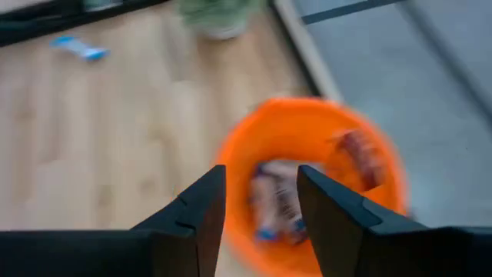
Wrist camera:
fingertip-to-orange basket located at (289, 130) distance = 7.1 inches
